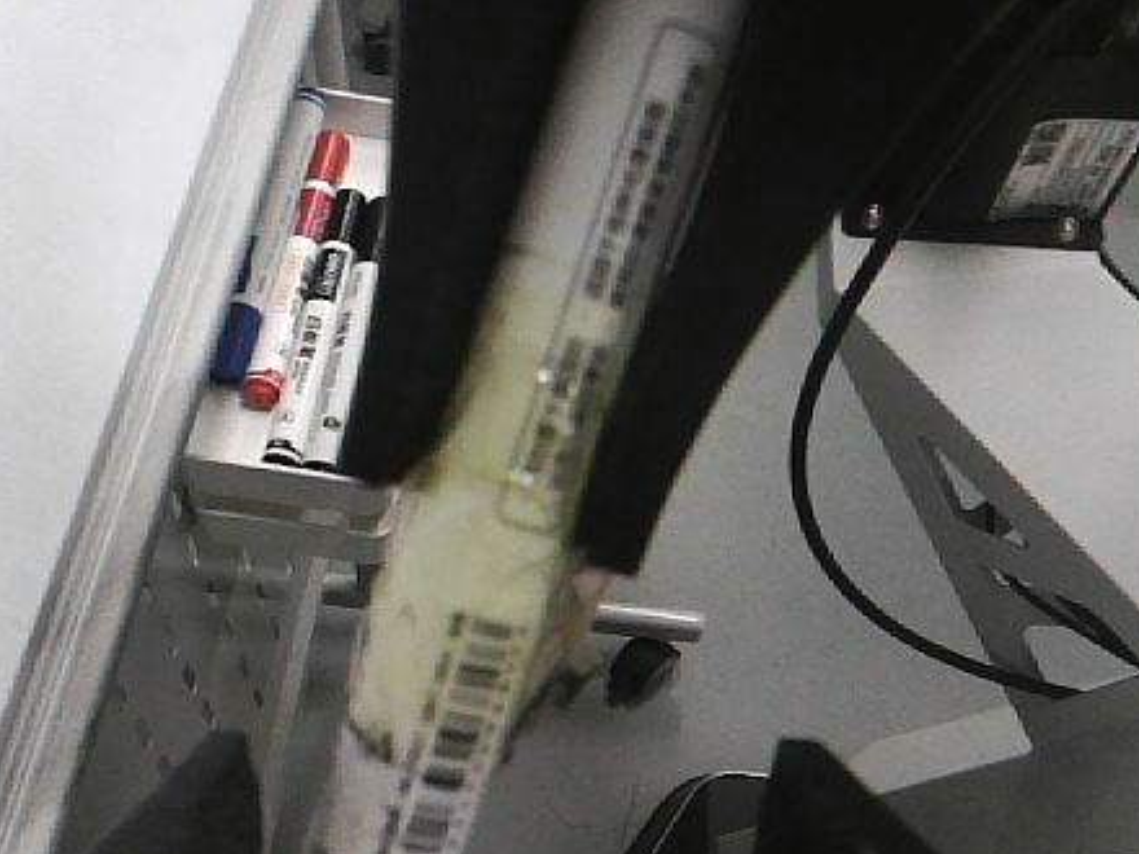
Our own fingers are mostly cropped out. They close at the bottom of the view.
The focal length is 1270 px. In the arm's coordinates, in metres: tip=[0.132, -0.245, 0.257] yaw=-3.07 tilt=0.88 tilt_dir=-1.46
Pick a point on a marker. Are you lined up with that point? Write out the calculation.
Marker: pixel (459, 668)
Where the gripper would land, going straight down: (509, 826)
Offset right in the picture ≈ -0.004 m
Offset up in the picture ≈ 0.007 m
Picture right, in the arm's axes = (cos(yaw), sin(yaw)) = (cos(-3.07), sin(-3.07)) = (-0.997, -0.072)
Picture up, in the arm's axes = (-sin(yaw), cos(yaw)) = (0.072, -0.997)
Move = offset right × picture right + offset up × picture up = -0.004 × (-0.997, -0.072) + 0.007 × (0.072, -0.997) = (0.004, -0.007) m
New position = tip + move = (0.132, -0.245) + (0.004, -0.007) = (0.136, -0.252) m
Distance to move = √(0.004² + (-0.007)²) = 0.008 m
Lined up (within 0.02 m)? 0.008 < 0.02, so yes
